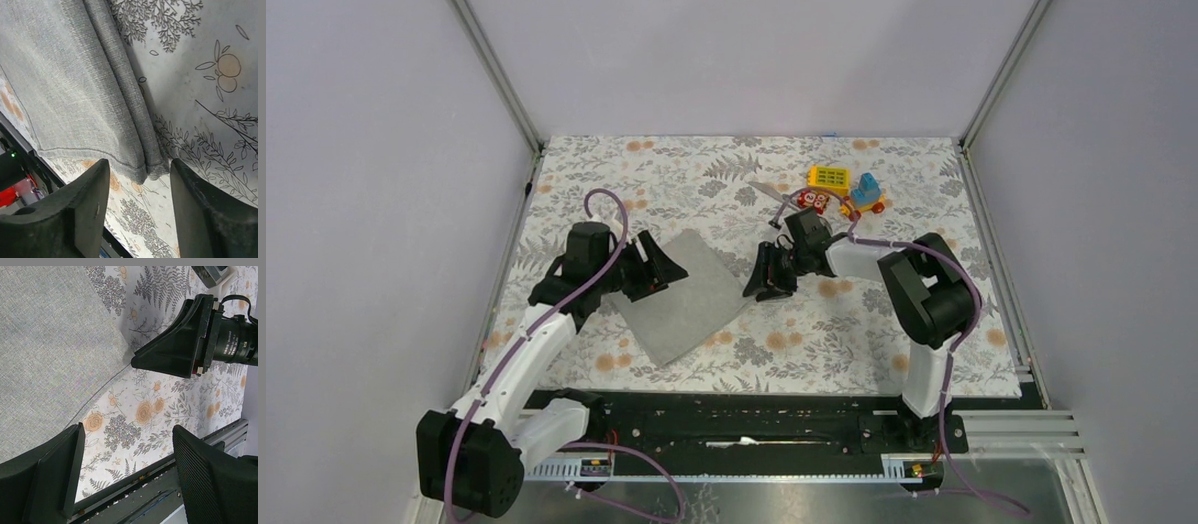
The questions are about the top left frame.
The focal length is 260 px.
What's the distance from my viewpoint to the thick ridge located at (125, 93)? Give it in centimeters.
roughly 14 cm
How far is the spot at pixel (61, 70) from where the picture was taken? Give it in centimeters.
roughly 20 cm
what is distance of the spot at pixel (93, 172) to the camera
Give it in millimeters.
roughly 115 mm
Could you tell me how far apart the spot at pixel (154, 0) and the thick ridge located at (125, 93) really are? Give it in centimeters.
roughly 5 cm
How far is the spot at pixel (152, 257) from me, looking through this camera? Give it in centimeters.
roughly 26 cm
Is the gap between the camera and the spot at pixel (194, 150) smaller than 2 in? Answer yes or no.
no
